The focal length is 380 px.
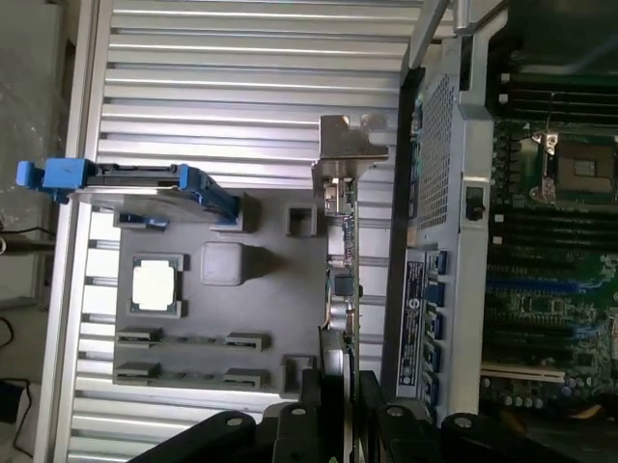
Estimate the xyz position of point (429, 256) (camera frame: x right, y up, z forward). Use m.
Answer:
(0.113, -0.019, 0.353)

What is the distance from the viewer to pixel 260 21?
16.16 inches

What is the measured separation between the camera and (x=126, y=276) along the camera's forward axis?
39.4 cm

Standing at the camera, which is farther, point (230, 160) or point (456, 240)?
point (230, 160)

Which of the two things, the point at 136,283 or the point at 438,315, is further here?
the point at 136,283

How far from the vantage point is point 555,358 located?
1.153ft

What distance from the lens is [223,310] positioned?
1.268 feet

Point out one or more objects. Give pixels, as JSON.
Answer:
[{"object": "gpu", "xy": [341, 270]}]

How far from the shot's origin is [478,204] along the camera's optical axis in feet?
0.713

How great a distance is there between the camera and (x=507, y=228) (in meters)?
0.360

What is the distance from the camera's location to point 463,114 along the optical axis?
226 mm

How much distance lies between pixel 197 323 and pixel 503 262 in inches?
12.09

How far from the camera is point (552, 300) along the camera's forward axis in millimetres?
356

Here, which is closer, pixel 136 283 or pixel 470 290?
pixel 470 290

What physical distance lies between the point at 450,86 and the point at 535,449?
23.0 cm

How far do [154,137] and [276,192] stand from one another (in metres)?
0.150

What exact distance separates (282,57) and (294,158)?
112 mm

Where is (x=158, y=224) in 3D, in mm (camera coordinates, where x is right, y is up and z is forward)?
(-153, 12, 389)
